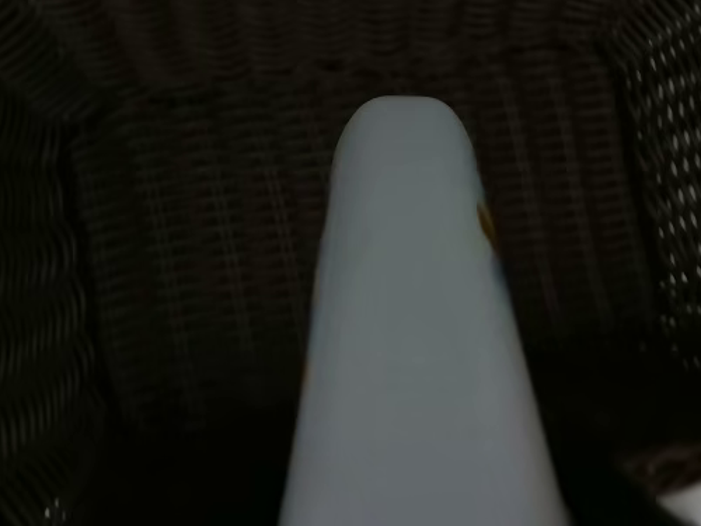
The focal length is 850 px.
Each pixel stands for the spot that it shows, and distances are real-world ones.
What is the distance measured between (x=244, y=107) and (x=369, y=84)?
5.1cm

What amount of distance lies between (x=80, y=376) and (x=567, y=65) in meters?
0.231

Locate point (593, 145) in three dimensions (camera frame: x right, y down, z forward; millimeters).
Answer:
(104, -50, 359)

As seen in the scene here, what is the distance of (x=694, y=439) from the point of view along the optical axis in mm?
281

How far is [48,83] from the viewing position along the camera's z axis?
0.310 m

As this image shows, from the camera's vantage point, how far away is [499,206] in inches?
13.94

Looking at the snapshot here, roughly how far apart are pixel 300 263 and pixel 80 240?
8.3 centimetres

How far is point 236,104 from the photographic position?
1.102ft

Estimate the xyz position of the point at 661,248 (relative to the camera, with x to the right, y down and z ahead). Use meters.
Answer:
(0.135, -0.006, 0.364)

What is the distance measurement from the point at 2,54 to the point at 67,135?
4.8cm

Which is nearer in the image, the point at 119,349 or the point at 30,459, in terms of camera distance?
the point at 30,459

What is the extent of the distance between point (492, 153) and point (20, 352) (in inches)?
7.66

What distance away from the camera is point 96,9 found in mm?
286

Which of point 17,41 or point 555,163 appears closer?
point 17,41

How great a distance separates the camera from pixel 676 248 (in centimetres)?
36.0

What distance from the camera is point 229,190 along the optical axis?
337mm

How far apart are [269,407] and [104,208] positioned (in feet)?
0.328

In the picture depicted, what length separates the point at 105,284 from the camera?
332mm

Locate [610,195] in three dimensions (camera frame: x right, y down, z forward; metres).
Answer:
(0.112, -0.029, 0.361)

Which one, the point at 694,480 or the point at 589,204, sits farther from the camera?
the point at 589,204

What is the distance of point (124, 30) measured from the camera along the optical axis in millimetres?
300
